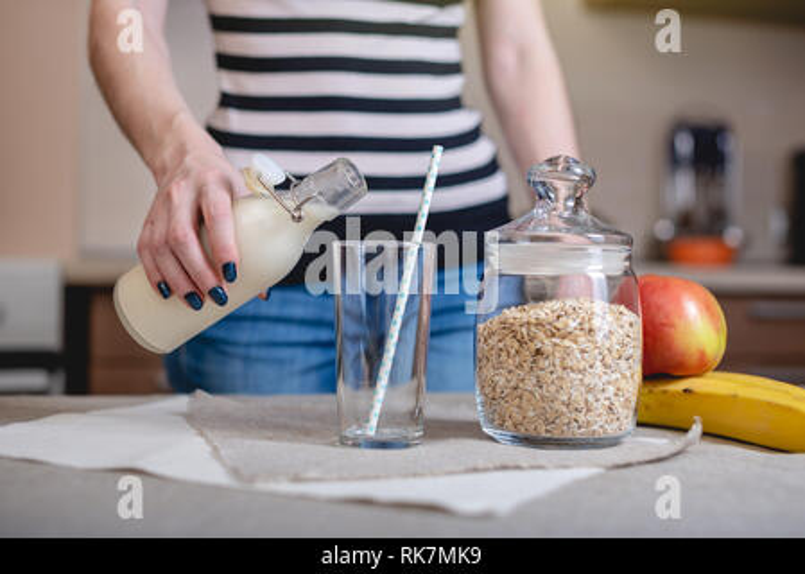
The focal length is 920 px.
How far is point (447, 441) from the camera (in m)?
0.61
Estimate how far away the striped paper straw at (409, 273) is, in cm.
63.9
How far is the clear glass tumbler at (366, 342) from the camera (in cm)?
64.3
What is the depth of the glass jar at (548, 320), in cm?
66.1
